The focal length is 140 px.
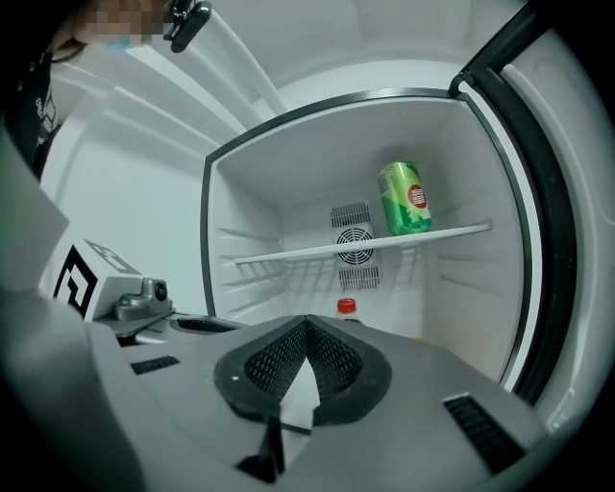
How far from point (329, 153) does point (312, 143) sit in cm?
3.3

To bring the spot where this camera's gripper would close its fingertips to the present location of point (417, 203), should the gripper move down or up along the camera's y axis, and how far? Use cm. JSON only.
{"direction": "up", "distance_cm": 10.9}

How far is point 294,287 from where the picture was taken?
358 millimetres

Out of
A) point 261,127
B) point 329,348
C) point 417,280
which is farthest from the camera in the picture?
point 417,280

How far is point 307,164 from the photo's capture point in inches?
8.79

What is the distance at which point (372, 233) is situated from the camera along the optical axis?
0.30 m

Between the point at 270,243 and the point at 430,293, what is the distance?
36.8 centimetres

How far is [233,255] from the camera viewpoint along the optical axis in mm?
210

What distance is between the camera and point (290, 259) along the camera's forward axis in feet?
1.20

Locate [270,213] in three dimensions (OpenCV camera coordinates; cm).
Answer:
(-8.6, -7.4, 33.0)

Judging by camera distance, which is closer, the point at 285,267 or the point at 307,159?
the point at 307,159

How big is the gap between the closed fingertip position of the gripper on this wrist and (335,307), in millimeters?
248

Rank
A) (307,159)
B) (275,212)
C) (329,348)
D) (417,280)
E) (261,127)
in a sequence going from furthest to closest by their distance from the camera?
(275,212) > (417,280) > (307,159) > (261,127) > (329,348)

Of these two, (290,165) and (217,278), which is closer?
(217,278)

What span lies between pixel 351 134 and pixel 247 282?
274mm

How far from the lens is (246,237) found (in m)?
0.24

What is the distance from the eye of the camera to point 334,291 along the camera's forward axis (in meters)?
0.33

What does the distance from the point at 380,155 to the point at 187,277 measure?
0.60 m

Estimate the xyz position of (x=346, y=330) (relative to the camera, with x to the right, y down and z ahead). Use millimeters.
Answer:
(24, 52, 80)

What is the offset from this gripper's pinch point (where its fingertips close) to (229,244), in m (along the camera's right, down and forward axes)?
(-0.112, -0.054, 0.099)

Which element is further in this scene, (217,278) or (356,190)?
(356,190)

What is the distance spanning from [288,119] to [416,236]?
0.668ft

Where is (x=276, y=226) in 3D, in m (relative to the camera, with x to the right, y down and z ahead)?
(-0.076, -0.046, 0.348)

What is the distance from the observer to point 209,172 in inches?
7.45

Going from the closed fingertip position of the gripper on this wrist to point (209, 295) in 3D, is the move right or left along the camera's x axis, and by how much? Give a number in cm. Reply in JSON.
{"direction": "left", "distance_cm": 13.0}

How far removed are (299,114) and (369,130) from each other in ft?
0.31

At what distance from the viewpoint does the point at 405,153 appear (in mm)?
190
